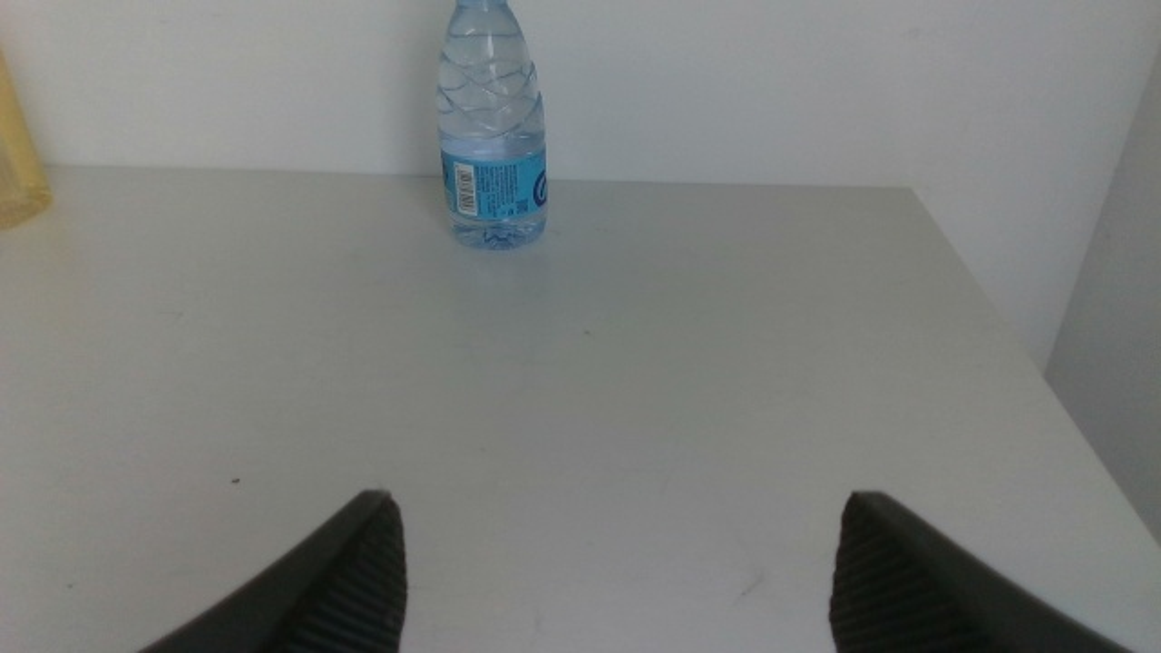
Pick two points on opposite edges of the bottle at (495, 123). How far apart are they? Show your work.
True span ≈ 6.3 cm
Endpoints: (439, 127), (542, 120)
Span in the image = √((542 - 439)² + (127 - 120)²) = 103 px
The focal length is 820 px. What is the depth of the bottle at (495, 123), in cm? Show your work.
Distance from the camera = focal length · true span / span in the image = 820 · 6.3 / 103 = 50.2 cm
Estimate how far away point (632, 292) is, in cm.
49.3
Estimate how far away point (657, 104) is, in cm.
60.5
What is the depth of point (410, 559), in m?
0.308
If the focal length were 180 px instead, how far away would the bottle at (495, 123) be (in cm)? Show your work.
Distance from the camera = focal length · true span / span in the image = 180 · 6.3 / 103 = 11.0 cm
